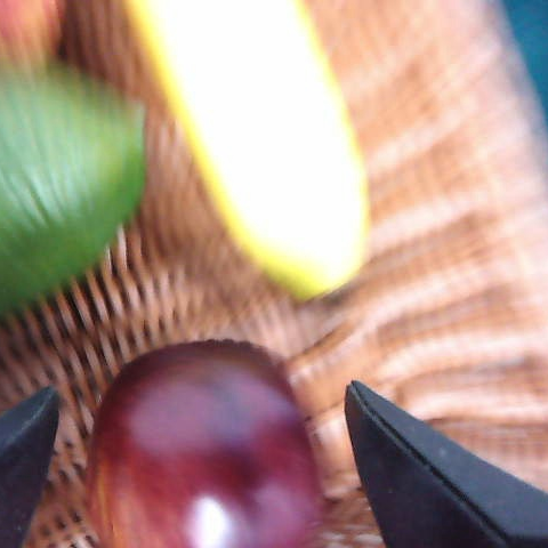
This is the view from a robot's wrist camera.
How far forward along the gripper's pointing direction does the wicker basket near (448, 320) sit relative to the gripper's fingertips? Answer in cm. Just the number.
3.7
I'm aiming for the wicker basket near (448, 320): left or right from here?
right
